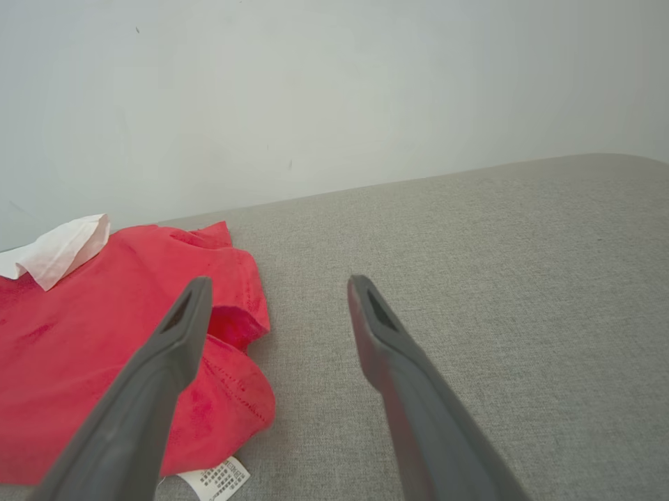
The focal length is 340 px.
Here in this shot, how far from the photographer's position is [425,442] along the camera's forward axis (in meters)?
0.064

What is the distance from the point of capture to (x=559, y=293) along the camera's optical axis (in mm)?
232

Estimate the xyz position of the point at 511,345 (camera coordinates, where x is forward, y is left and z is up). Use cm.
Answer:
(20.5, -9.9, -5.4)

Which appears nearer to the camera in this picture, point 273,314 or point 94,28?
point 273,314

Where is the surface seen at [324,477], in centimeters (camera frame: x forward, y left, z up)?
(16.0, 0.5, -10.6)

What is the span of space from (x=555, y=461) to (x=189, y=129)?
0.572 meters

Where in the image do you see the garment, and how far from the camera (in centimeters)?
(21,355), 23.1 centimeters

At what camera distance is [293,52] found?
1.567 ft

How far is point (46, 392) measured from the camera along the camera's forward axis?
0.630 feet

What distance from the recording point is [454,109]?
53.1 cm

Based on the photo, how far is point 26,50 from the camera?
0.450 meters

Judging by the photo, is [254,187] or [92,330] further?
[254,187]

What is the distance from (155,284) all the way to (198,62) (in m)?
0.371

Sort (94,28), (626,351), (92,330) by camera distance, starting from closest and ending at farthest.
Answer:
(626,351)
(92,330)
(94,28)

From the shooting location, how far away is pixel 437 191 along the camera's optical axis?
1.257 ft

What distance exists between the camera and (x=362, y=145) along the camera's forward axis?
0.555m

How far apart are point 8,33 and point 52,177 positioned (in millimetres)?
232

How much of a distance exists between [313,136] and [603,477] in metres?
0.502
